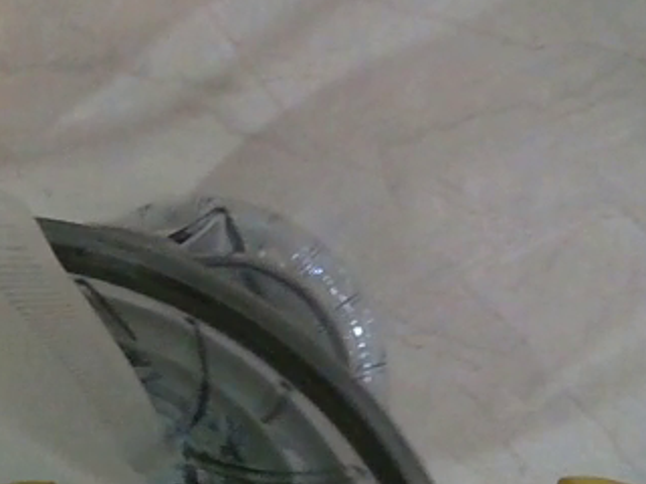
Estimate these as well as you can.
- How far away does pixel x=572, y=456 sit from the point where this was shot?
[a] 43.5 centimeters
[b] 25.5 centimeters
- b
- From the camera, how far is pixel x=602, y=442?
[a] 82.6 centimeters
[b] 37.7 centimeters
[c] 25.5 centimeters
[d] 55.8 centimeters
- c
- Measure pixel x=122, y=93 to pixel x=572, y=456, straight line.
[a] 18.3 centimeters
[b] 51.6 centimeters
[c] 36.5 centimeters
[d] 25.8 centimeters
- a
- How far does the camera sit from pixel x=388, y=91?
[a] 13.9 centimeters
[b] 7.8 centimeters
[c] 24.7 centimeters
- c
- Find out if pixel x=281, y=138 is farther than 50 centimeters from the camera
[a] No
[b] Yes
- a
- How far off is pixel x=281, y=138 from pixel x=600, y=218?
[a] 4.9 centimeters
[b] 21.6 centimeters
[c] 10.3 centimeters
[d] 45.5 centimeters
- c
